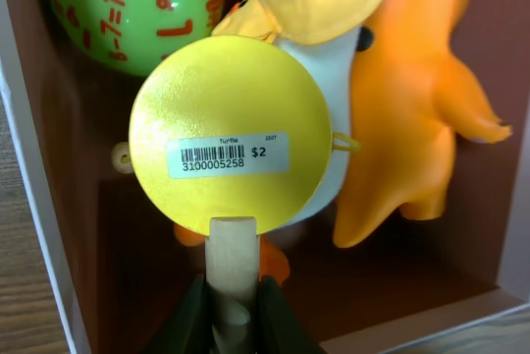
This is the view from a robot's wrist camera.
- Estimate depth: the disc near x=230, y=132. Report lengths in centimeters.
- The depth is 8 cm.
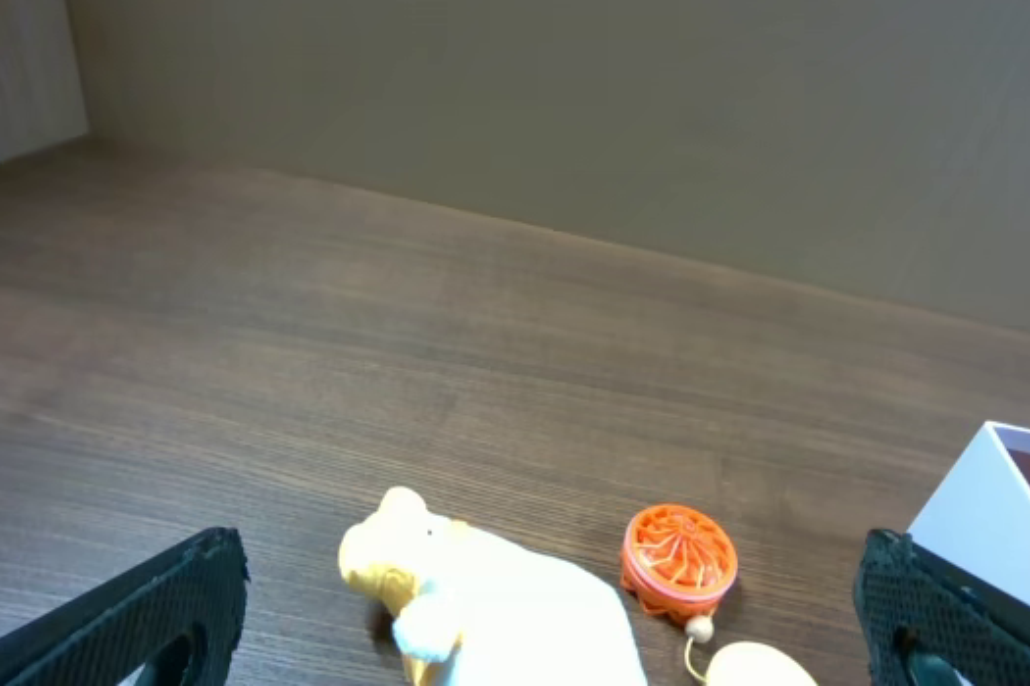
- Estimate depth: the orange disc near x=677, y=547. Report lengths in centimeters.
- The depth is 29 cm.
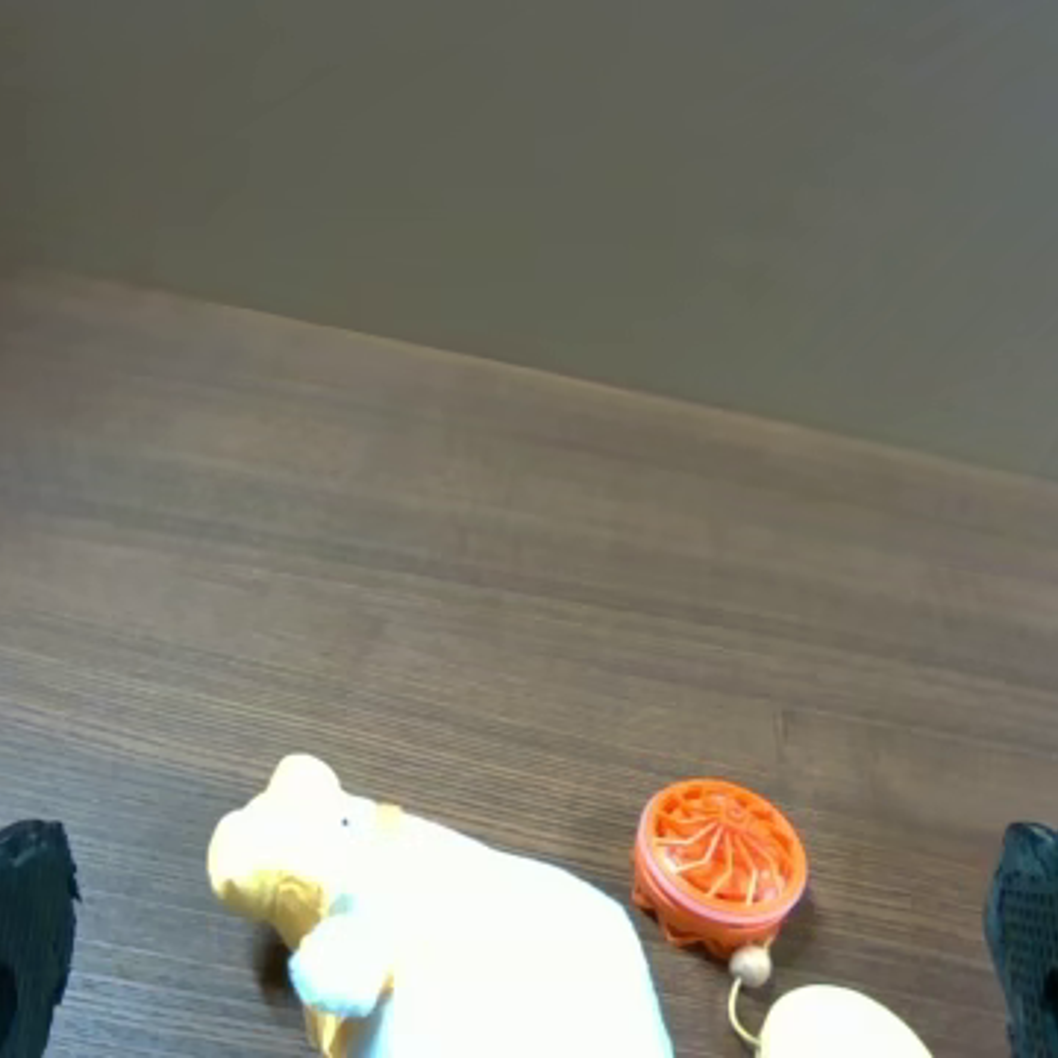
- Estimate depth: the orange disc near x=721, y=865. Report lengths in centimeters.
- The depth is 28 cm.
